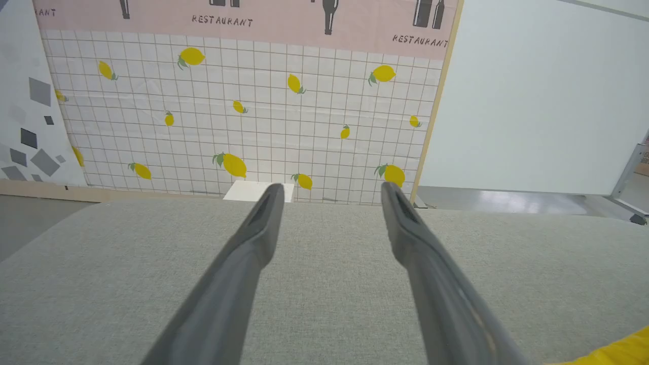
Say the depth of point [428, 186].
1.170 meters

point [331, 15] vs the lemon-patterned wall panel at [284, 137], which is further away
the lemon-patterned wall panel at [284, 137]

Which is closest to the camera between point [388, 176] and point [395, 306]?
point [395, 306]

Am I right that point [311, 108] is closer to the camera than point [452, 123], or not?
yes

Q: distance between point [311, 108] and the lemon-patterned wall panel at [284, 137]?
0.140 meters

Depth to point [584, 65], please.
0.946 meters

